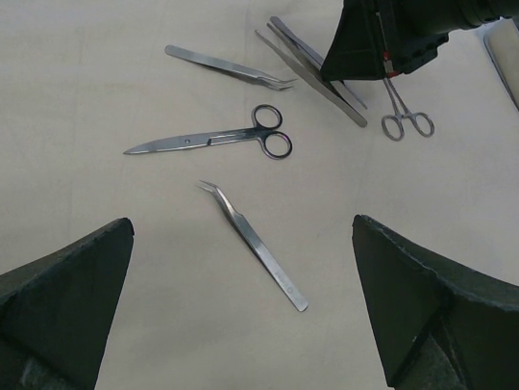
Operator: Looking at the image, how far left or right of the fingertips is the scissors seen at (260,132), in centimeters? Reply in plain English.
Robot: It comes to 0.7 centimeters right.
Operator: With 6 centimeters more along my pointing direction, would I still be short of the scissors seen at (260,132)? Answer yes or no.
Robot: yes
